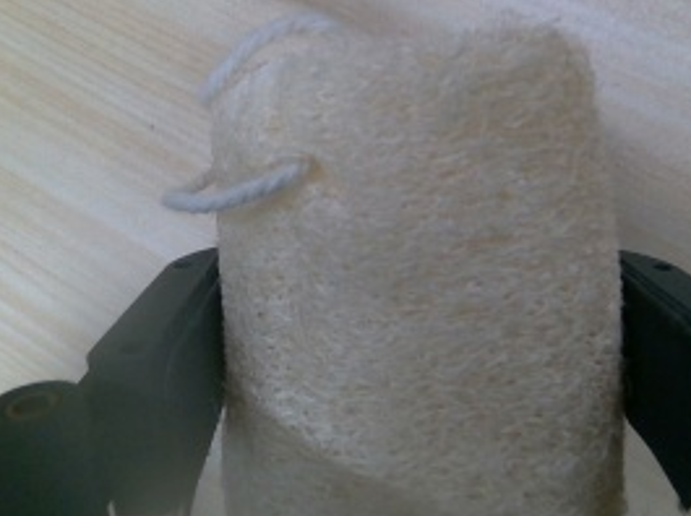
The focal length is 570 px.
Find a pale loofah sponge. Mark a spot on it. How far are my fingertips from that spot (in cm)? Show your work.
Where the fingertips would meet: pixel (409, 282), depth ≈ 11.2 cm
Pale loofah sponge: pixel (423, 439), depth ≈ 7.3 cm
Ahead = object depth − fingertip depth = 7.3 − 11.2 = -3.9 cm
Right of the fingertips ≈ -0.1 cm
Down from the fingertips ≈ 1.8 cm
Distance = √(ahead² + right² + down²) = √((-3.9)² + (-0.1)² + 1.8²) = 4.3 cm
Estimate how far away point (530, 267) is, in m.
0.071
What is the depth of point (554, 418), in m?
0.074
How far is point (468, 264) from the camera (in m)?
0.070
